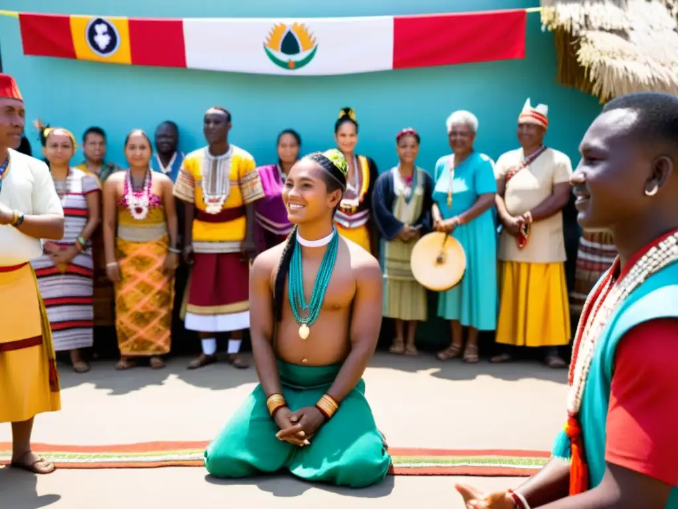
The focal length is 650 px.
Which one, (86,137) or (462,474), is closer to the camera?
(462,474)

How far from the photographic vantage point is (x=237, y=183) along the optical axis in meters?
5.73

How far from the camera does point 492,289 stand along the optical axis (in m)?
5.80

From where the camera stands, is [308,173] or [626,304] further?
[308,173]

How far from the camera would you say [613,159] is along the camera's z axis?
4.75ft

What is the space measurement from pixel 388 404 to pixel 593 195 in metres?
3.41

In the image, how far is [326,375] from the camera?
353 cm

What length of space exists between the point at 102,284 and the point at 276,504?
375 centimetres

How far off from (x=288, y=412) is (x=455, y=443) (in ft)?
3.77

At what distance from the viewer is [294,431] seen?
10.6 ft

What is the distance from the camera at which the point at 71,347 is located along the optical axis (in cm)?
565

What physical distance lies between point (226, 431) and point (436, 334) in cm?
387

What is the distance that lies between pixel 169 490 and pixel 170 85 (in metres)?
4.92

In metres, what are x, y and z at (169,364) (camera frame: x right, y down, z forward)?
(-1.54, 1.00, 5.88)

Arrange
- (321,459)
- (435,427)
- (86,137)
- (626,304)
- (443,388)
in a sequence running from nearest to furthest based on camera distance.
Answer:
(626,304)
(321,459)
(435,427)
(443,388)
(86,137)

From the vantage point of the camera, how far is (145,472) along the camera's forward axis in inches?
133

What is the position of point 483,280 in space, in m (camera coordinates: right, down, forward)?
(1.29, 0.23, 5.81)

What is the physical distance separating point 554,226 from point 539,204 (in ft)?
0.81

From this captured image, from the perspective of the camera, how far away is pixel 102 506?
9.86ft

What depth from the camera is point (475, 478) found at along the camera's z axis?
3.30m

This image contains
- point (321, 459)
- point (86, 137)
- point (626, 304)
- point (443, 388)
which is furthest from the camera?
point (86, 137)

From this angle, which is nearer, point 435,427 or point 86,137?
point 435,427

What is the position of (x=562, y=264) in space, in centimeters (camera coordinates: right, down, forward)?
(199, 9, 578)
